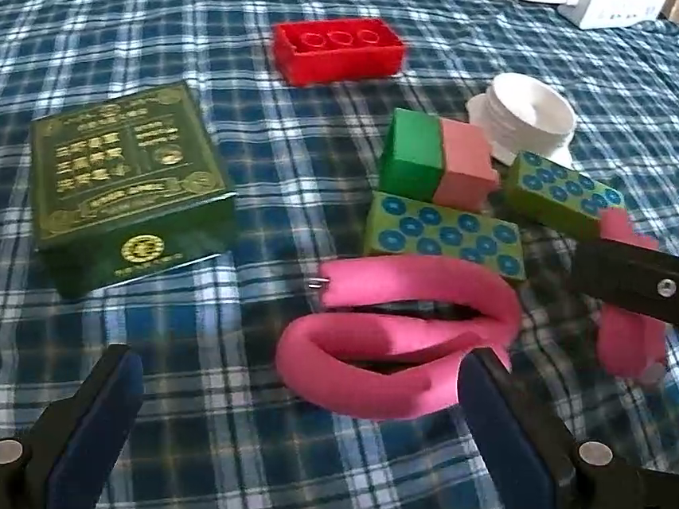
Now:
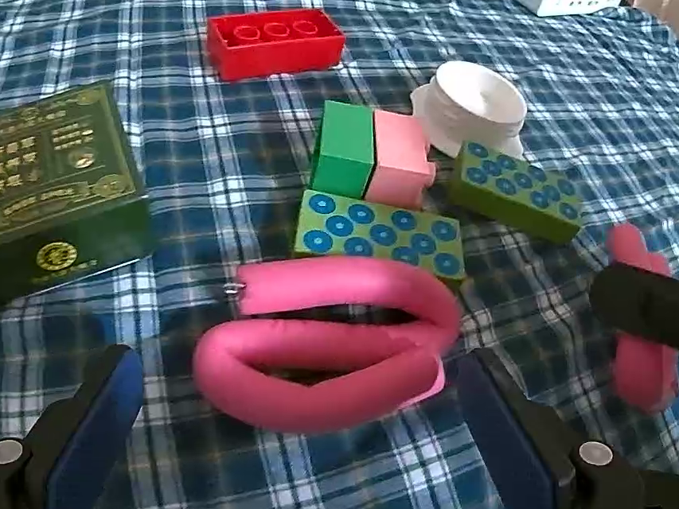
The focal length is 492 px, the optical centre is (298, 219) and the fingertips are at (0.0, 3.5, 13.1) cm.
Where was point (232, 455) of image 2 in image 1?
[310, 442]
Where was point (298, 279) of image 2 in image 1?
[375, 275]
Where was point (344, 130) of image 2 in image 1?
[413, 136]
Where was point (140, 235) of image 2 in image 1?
[216, 231]
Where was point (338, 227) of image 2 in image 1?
[409, 228]
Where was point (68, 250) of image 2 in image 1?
[155, 243]
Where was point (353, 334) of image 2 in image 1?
[424, 328]
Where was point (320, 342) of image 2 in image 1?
[395, 335]
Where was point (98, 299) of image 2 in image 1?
[179, 291]
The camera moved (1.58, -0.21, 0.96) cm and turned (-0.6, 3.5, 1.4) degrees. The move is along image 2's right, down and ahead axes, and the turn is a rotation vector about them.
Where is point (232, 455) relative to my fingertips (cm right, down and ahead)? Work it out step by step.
In image 1: (310, 442)
Lens distortion: too large to triangulate
Estimated depth ≈ 12.7 cm
Right of the camera ≈ -1.9 cm
Down from the camera ≈ 6.7 cm
From the fingertips = (right, down, depth) − fingertips = (-1.9, 6.7, 12.7) − (0.0, 3.5, 13.1) = (-1.9, 3.2, -0.4) cm
Between the fingers? no
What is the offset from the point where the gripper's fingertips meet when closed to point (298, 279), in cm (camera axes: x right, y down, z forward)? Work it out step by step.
In image 1: (375, 275)
Lens distortion: small
Without the rotation = (375, 275) rotated by (0.6, -3.5, -1.4) degrees = (346, 268)
Shift in x = 346 − 298 = 48 px
Pixels from centre = 346 − 298 = 48 px
Depth = (focal length × move right − pixels from centre × move ahead) ÷ shift = (492 × 1.58 − 48 × 0.96) ÷ 48 = (777.36 − 46.08) ÷ 48 = 731.28 ÷ 48 = 15.2 cm
Right of the camera = (x − centre x) × depth ÷ focal length = (298 − 298) × 15.2 ÷ 492 = 0.0 cm
Down from the camera = (y − centre y) × depth ÷ focal length = (279 − 219) × 15.2 ÷ 492 = 1.9 cm
From the fingertips = (right, down, depth) − fingertips = (0.0, 1.9, 15.2) − (0.0, 3.5, 13.1) = (0.0, -1.6, 2.1) cm
Between the fingers? no
